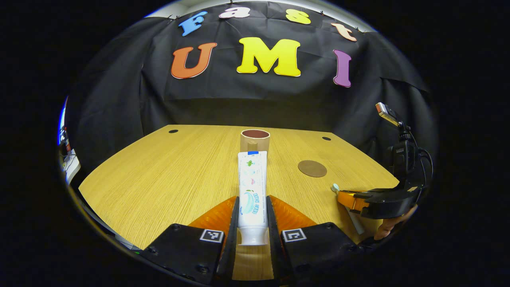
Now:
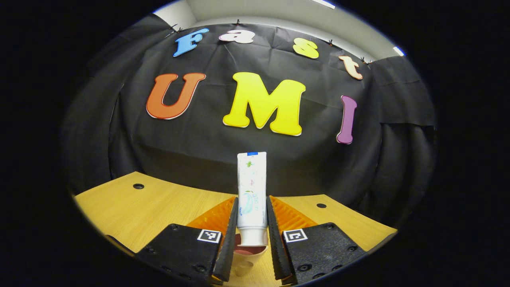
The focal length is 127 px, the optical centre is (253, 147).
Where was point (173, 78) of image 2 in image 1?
[189, 49]
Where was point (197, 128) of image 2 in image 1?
[217, 78]
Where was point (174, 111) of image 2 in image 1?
[197, 70]
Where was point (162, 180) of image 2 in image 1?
[192, 124]
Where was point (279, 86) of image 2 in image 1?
[277, 43]
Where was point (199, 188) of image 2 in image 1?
[223, 124]
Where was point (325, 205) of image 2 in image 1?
[330, 139]
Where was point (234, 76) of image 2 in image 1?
[240, 41]
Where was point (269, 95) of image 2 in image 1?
[270, 50]
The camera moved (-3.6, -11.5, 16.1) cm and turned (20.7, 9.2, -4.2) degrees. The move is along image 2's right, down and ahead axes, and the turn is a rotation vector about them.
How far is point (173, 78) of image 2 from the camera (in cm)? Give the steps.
Same point in image 1: (189, 49)
Lens distortion: too large to triangulate
Estimated depth ≈ 42.8 cm
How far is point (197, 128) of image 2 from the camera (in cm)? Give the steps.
Same point in image 1: (217, 78)
Lens distortion: too large to triangulate
Estimated depth ≈ 45.9 cm
